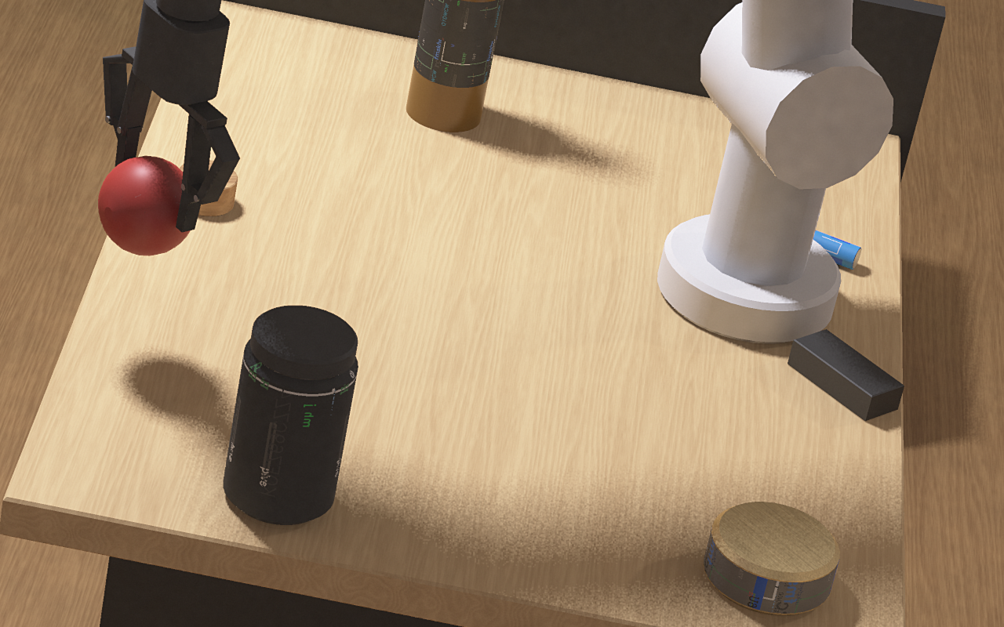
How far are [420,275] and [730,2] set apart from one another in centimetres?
42.7

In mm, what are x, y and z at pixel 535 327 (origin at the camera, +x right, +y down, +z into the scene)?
(24, 10, 2460)

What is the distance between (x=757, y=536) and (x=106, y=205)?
48.3cm

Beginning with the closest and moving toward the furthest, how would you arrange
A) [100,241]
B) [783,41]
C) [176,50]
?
[176,50] < [783,41] < [100,241]

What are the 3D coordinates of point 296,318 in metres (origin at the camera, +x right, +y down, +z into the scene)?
(-0.130, 0.003, 2.172)

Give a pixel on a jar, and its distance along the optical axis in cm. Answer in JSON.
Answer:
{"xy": [291, 414], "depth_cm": 214.9}

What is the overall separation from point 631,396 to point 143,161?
38.6 centimetres

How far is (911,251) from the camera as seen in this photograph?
14.020 ft

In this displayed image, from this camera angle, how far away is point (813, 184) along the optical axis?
243.8 centimetres

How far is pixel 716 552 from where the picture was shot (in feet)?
7.26

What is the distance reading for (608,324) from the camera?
8.141ft

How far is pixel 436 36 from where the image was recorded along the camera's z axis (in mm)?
2646

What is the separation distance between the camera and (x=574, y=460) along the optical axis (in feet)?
7.62

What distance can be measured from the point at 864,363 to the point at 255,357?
0.51m

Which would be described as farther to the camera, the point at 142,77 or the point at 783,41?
the point at 783,41

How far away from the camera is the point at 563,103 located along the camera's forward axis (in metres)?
2.76

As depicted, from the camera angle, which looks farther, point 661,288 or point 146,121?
point 146,121

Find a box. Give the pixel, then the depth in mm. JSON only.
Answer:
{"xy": [845, 375], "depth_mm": 2436}

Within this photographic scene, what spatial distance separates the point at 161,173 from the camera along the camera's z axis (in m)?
2.27
